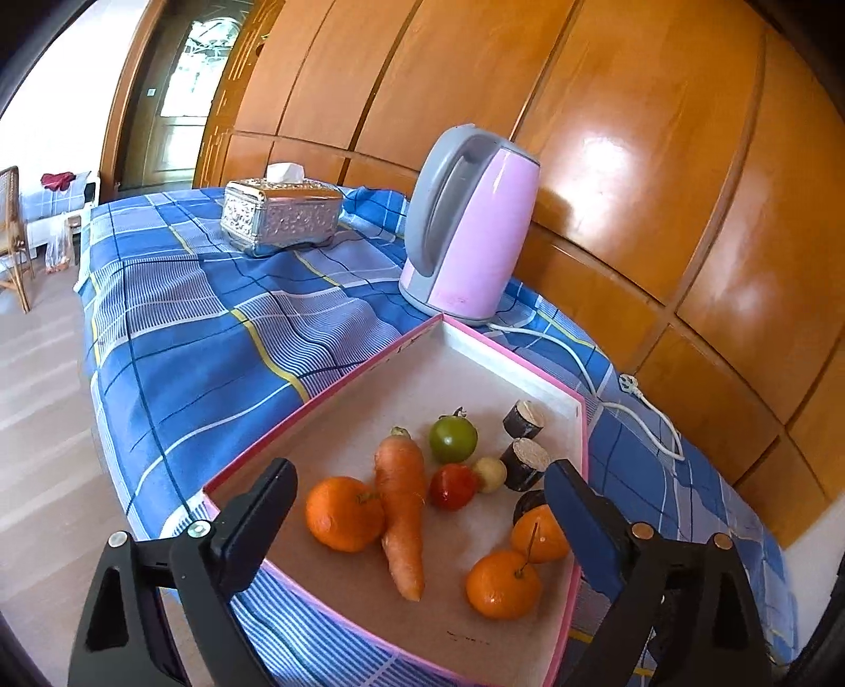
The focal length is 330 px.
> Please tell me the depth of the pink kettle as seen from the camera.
33.3 centimeters
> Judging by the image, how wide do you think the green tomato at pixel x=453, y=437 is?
3.3 centimeters
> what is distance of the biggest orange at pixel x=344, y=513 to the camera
13.2 centimeters
